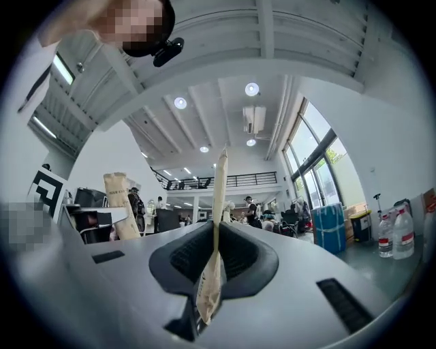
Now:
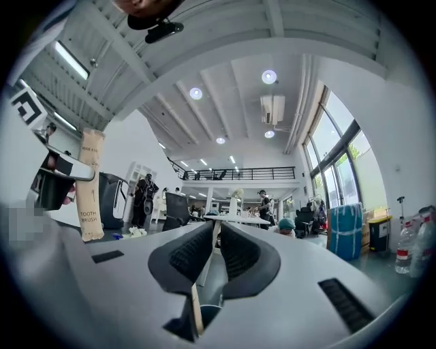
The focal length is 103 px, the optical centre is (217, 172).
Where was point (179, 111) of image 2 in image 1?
[162, 119]
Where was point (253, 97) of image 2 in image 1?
[235, 107]
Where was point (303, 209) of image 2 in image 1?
[287, 211]
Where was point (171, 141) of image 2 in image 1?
[153, 150]
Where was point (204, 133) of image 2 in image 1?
[187, 141]
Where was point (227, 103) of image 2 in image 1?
[210, 112]
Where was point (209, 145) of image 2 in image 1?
[192, 154]
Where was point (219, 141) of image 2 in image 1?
[202, 150]
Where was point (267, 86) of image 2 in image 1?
[249, 97]
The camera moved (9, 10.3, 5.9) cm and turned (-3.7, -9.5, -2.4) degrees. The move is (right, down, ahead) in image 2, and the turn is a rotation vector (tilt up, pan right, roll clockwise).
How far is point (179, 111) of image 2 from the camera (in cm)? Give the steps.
In image 1: (162, 119)
Lens distortion: too large to triangulate
Depth by eye: about 546.2 cm
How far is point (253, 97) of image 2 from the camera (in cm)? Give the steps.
In image 1: (235, 107)
Lens distortion: too large to triangulate
Depth by eye: about 412.9 cm
